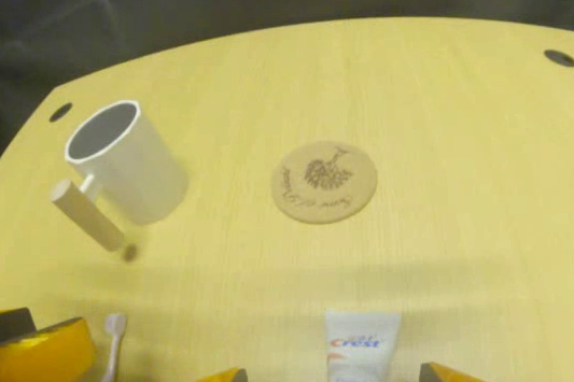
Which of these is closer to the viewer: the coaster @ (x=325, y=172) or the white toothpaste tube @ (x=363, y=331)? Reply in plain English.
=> It's the white toothpaste tube.
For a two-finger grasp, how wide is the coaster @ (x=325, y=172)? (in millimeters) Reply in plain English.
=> Approximately 93mm.
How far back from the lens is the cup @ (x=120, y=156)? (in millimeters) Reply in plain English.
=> Looks like 221mm.
